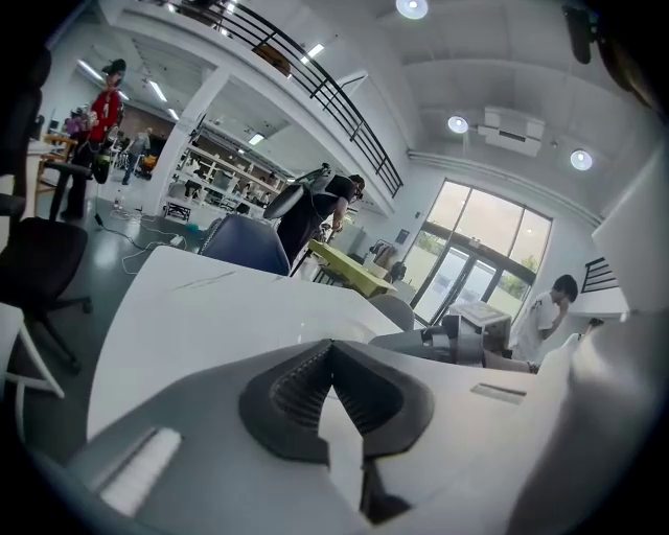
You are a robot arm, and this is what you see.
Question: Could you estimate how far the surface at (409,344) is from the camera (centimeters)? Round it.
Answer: Looks like 18 centimeters.

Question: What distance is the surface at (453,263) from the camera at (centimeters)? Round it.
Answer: That's 362 centimeters.

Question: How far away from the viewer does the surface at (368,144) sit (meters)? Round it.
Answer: It's 3.20 meters away.

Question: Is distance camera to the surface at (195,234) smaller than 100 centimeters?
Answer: Nope.

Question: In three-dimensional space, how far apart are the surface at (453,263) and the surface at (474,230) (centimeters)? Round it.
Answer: Close to 110 centimeters.

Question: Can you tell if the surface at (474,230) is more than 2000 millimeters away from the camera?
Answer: Yep.

